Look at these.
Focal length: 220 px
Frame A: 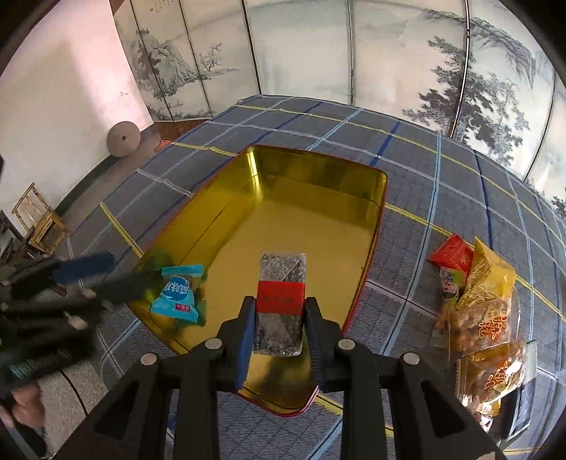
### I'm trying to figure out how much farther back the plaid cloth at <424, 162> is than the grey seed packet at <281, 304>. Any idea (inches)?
6.9 in.

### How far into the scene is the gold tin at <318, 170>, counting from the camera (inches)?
9.5 in.

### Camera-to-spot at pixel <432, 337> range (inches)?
5.6 in.

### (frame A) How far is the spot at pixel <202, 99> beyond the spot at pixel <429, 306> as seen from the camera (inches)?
41.3 in.

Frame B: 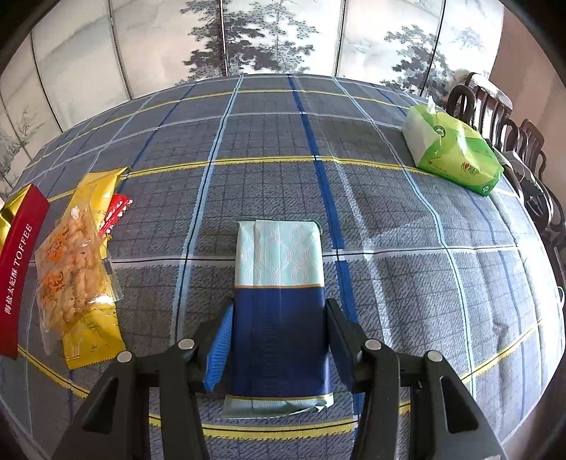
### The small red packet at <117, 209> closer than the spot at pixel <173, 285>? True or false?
False.

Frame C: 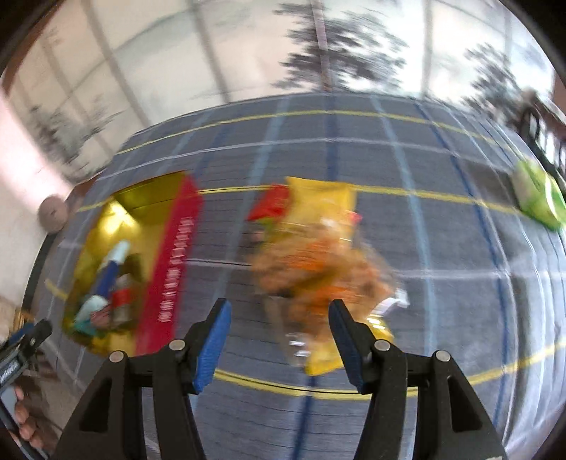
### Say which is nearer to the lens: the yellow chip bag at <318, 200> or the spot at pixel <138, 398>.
The spot at pixel <138, 398>.

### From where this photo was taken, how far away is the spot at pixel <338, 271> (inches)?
6.2 in.

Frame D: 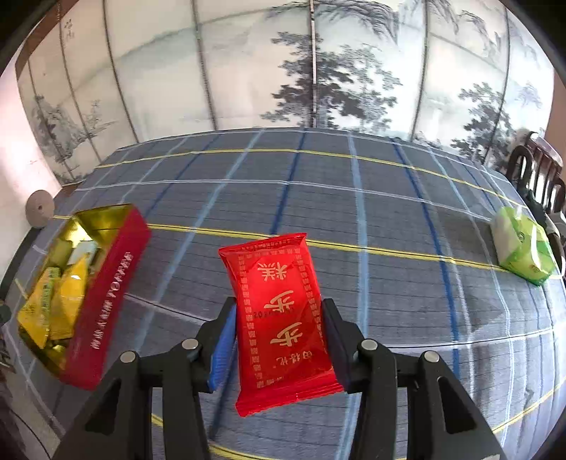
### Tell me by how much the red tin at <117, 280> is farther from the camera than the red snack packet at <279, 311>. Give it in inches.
3.1 in.

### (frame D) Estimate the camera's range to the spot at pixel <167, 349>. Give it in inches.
6.5 in.

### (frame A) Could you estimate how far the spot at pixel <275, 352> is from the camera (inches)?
4.1 in.

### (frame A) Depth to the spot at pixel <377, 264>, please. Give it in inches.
7.7 in.

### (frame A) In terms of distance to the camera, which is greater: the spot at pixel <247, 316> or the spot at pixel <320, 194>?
The spot at pixel <320, 194>.

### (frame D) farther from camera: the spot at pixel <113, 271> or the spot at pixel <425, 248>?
The spot at pixel <425, 248>.

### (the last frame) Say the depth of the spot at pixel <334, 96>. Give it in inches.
28.4 in.

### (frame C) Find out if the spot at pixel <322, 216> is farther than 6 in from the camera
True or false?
True.

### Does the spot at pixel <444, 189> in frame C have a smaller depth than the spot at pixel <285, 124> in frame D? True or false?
True.

